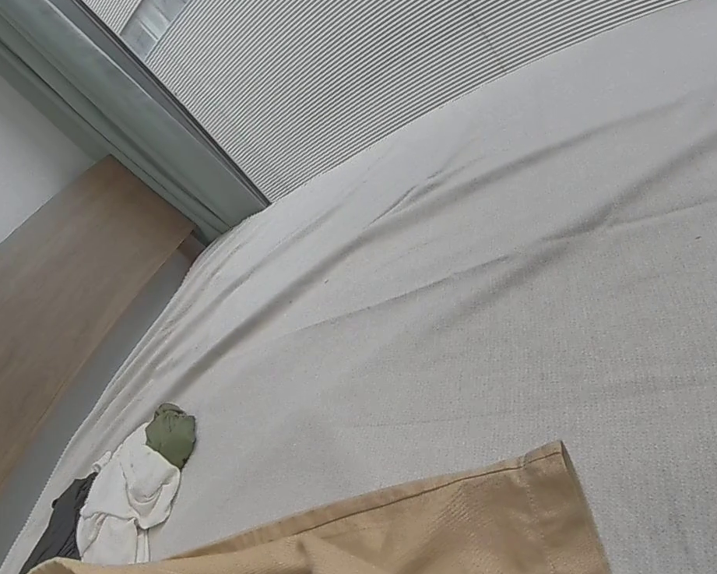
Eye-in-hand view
**I want the one farther from the camera, the spot at pixel 195,345 or the spot at pixel 398,146.**
The spot at pixel 398,146

**Taking depth into account, what's the distance between the spot at pixel 110,210 and the spot at pixel 123,28 in centimeters? Round it. Don't use digits.**
Fifty-eight centimetres

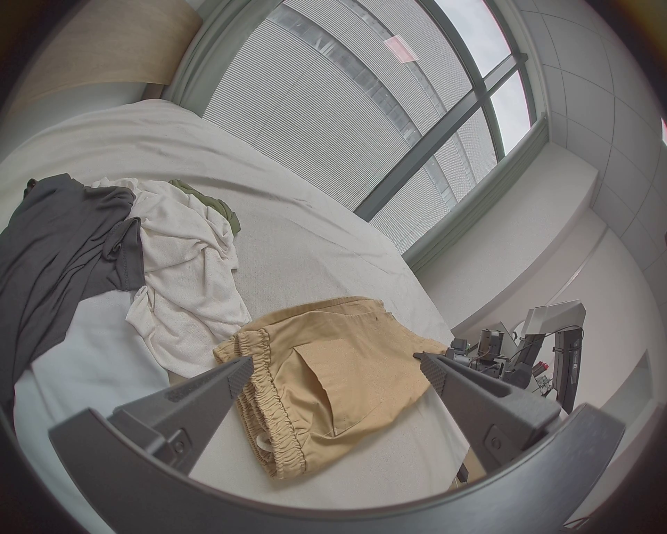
**I want the one farther from the camera, the spot at pixel 189,300 or the spot at pixel 192,366.**
The spot at pixel 189,300

**Taking depth into account, what's the distance between the spot at pixel 481,282 and the spot at pixel 192,366 in centimeters? Round it. Don't use digits.**
Two hundred twenty centimetres

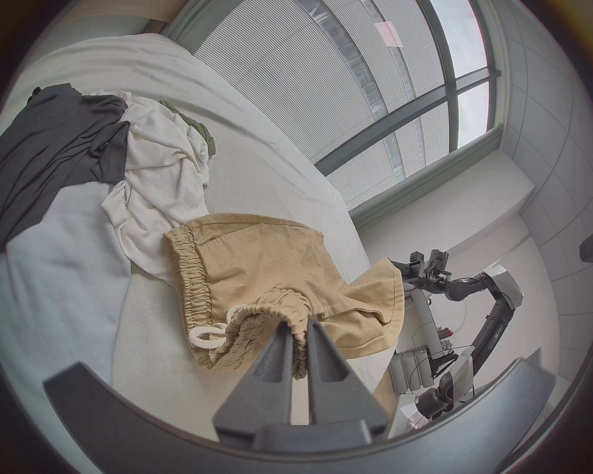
**I want the one farther from the camera, the spot at pixel 216,118 or the spot at pixel 335,164.**
The spot at pixel 335,164

**Taking depth into account, what's the distance between the spot at pixel 344,195 and the spot at pixel 355,199 in centimeters? Round it. Don't use digits.**
Eighteen centimetres

